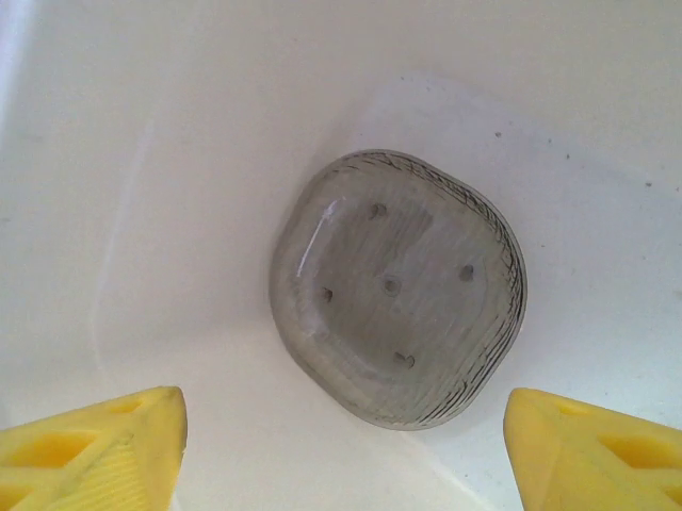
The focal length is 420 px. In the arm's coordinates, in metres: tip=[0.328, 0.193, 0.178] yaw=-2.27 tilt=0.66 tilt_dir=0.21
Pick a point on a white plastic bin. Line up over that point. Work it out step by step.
White plastic bin: at (166, 127)
Spot straight below the gripper: (493, 300)
Error right in the image ~ -0.105 m
Error up in the image ~ 0.080 m
Image right, in the arm's axes = (cos(yaw), sin(yaw)) = (cos(-2.27), sin(-2.27)) = (-0.644, -0.765)
Image up, in the arm's axes = (-sin(yaw), cos(yaw)) = (0.765, -0.644)
Move = error right * image right + error up * image up = -0.105 * (-0.644, -0.765) + 0.080 * (0.765, -0.644) = (0.129, 0.029) m
New position = tip + move = (0.328, 0.193) + (0.129, 0.029) = (0.457, 0.222) m
Length of the move = sqrt(0.129**2 + 0.029**2) = 0.132 m
Lined up to begin with (within 0.02 m)? 0.132 >= 0.02, so no
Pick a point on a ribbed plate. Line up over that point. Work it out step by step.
Ribbed plate: at (399, 270)
Spot straight below the gripper: (493, 300)
Error right in the image ~ -0.053 m
Error up in the image ~ 0.013 m
Image right, in the arm's axes = (cos(yaw), sin(yaw)) = (cos(-2.27), sin(-2.27)) = (-0.644, -0.765)
Image up, in the arm's axes = (-sin(yaw), cos(yaw)) = (0.765, -0.644)
Move = error right * image right + error up * image up = -0.053 * (-0.644, -0.765) + 0.013 * (0.765, -0.644) = (0.044, 0.032) m
New position = tip + move = (0.328, 0.193) + (0.044, 0.032) = (0.372, 0.225) m
Length of the move = sqrt(0.044**2 + 0.032**2) = 0.054 m
Lined up to begin with (within 0.02 m)? 0.054 >= 0.02, so no
